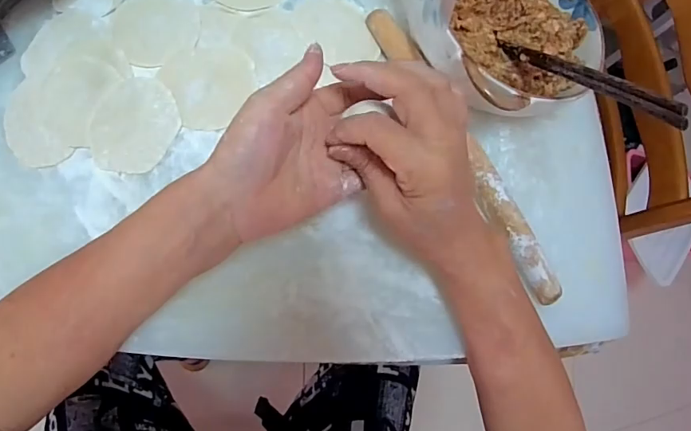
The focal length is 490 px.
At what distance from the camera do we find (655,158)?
589 mm

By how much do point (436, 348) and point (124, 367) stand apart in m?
0.401

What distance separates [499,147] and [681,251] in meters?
1.176

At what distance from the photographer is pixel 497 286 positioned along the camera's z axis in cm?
32.1

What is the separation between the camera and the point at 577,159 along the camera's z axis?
448 mm

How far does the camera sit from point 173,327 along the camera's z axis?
0.304 m

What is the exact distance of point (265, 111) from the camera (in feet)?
0.865

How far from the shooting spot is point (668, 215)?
55.2cm

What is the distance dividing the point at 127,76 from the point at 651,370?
1936mm

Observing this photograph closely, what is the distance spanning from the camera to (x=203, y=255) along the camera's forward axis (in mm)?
275

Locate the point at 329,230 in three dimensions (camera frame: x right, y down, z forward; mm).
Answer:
(-12, 11, 357)

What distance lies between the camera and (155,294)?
0.267m

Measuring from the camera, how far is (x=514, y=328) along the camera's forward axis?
0.324 m

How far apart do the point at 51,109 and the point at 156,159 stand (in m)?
0.089

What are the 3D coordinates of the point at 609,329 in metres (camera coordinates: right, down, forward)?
(0.258, 0.115, 0.421)

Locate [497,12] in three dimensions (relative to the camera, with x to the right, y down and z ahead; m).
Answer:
(0.143, -0.184, 0.410)
